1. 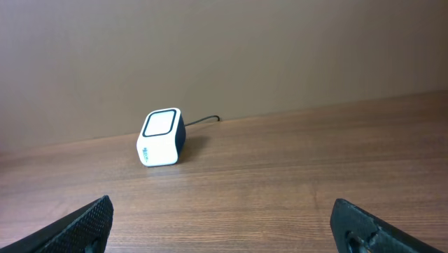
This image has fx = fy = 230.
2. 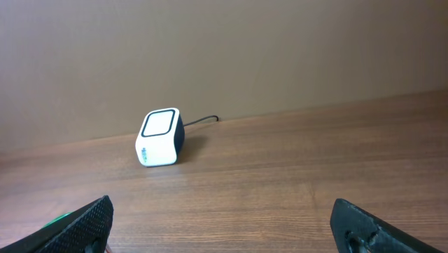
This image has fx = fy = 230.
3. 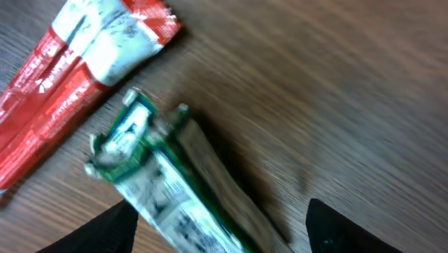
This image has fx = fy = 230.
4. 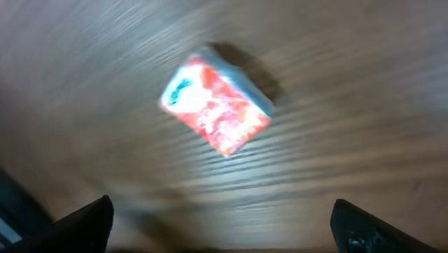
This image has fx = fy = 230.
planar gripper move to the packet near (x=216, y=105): 0.4 cm left; 2.1 cm up
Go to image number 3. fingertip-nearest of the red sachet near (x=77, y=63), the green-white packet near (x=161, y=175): The green-white packet
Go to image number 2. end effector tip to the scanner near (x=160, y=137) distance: 41.2 cm
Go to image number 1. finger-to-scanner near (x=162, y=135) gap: 41.4 cm
